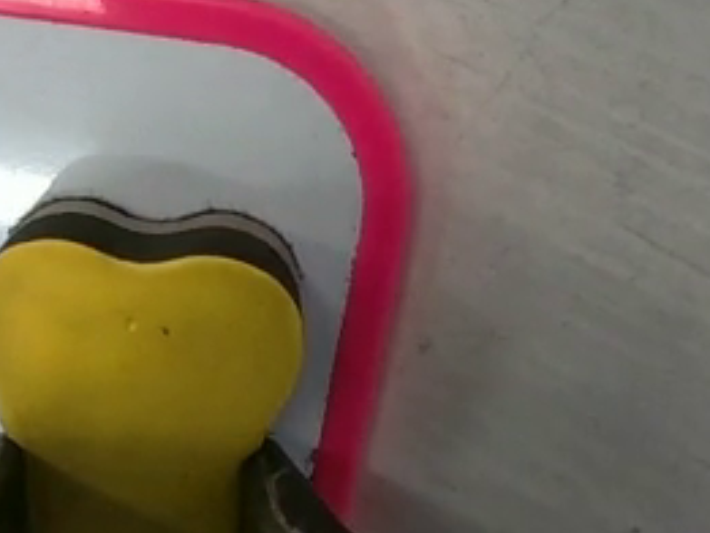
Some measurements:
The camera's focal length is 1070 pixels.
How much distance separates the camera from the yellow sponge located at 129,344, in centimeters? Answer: around 12.3 cm
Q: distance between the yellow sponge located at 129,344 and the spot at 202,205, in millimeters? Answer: around 26 mm
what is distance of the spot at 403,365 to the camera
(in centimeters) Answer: around 14.2 cm
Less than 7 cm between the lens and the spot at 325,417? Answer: no
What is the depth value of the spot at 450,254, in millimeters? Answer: around 135 mm
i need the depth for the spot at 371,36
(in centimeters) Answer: around 13.3 cm
